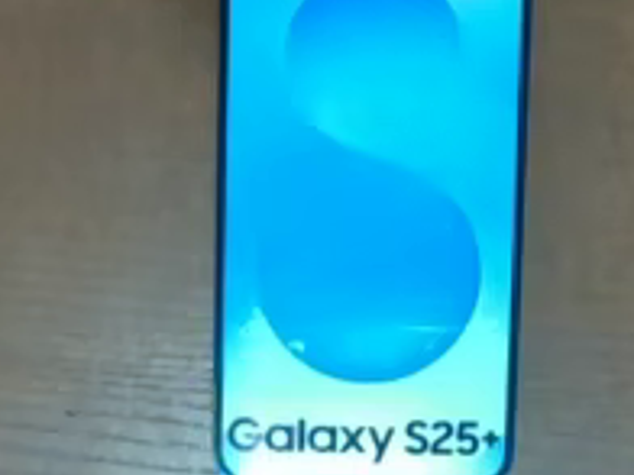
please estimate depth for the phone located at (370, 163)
0.256m
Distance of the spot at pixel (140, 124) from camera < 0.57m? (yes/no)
yes
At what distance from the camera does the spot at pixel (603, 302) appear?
0.267m
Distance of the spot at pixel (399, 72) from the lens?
0.253m
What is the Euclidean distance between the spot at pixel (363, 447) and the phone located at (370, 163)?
0.071m
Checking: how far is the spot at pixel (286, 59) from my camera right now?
0.253m
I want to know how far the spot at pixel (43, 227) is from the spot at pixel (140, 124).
0.035m
